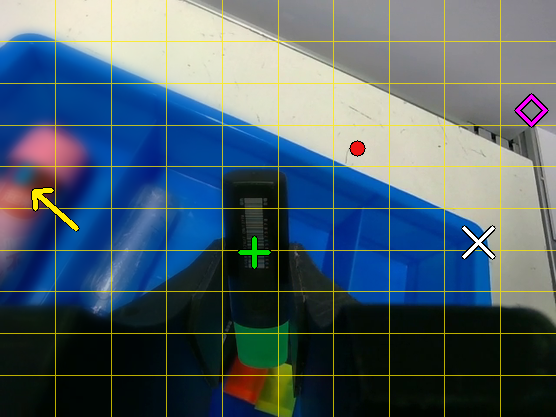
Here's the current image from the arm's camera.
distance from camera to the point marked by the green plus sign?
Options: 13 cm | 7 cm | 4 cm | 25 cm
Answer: 13 cm
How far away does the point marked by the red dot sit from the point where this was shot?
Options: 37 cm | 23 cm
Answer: 37 cm
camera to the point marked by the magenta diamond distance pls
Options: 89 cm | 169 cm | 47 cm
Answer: 47 cm
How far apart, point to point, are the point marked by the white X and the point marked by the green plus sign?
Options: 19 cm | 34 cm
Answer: 19 cm
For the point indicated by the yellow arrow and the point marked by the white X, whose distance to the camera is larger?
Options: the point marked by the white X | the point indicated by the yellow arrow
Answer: the point marked by the white X
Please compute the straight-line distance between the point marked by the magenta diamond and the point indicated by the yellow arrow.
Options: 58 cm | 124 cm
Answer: 58 cm
